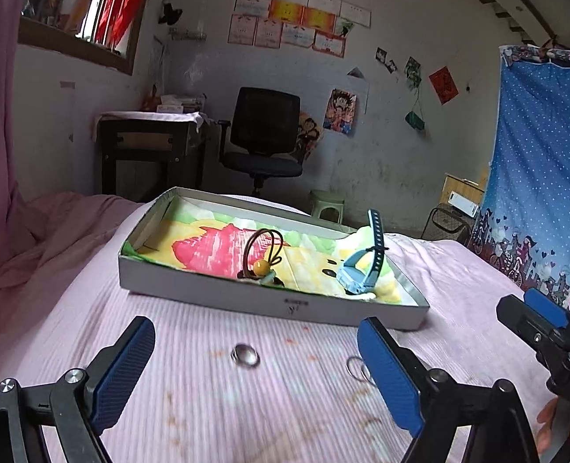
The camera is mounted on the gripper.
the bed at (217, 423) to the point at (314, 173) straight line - 2.25 m
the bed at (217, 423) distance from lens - 0.13 m
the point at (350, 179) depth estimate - 2.35 m
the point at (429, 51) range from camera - 1.97 m
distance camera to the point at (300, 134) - 2.12 m
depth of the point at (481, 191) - 1.40 m
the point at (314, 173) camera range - 2.27 m
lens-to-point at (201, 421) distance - 0.13 m
